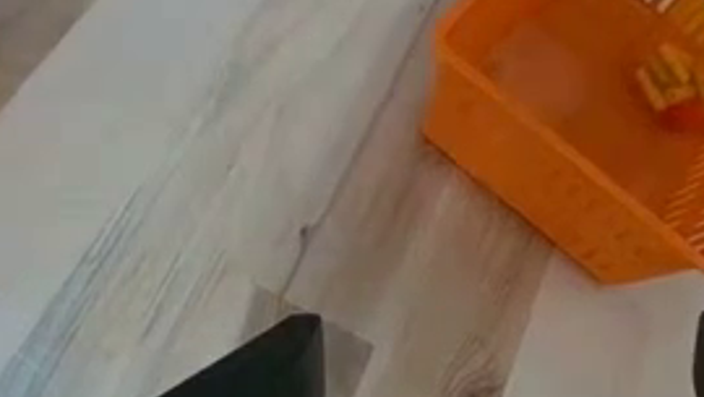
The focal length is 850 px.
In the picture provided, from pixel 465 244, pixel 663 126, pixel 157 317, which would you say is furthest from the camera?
pixel 663 126

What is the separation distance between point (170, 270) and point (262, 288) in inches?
1.06

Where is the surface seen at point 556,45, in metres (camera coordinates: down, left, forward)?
(-0.061, -0.082, 0.332)

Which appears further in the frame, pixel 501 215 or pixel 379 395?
pixel 501 215

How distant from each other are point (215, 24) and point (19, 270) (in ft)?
0.344

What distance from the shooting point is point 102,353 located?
24.0 cm

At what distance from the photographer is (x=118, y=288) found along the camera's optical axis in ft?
0.816

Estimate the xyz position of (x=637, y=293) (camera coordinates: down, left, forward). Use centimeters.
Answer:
(3.4, -10.3, 29.4)

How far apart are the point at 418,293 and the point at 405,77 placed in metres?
0.083

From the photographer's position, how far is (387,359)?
260 millimetres

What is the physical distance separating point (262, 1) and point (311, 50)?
25 millimetres

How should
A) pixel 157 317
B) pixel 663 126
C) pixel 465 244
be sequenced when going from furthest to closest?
pixel 663 126 → pixel 465 244 → pixel 157 317

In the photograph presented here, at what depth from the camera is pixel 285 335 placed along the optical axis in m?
0.099

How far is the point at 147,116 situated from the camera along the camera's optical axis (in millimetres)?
274

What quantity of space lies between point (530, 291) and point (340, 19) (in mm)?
119

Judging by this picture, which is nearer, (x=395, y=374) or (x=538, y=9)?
(x=395, y=374)

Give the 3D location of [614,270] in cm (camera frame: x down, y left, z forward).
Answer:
(2.4, -8.7, 27.2)

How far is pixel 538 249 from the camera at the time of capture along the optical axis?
291 millimetres

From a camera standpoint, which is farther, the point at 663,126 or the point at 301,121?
the point at 663,126

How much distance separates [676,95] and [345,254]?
5.92 inches

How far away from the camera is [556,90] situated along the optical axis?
1.060 feet

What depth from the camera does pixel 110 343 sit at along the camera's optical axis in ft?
0.792

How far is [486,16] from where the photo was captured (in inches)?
10.99
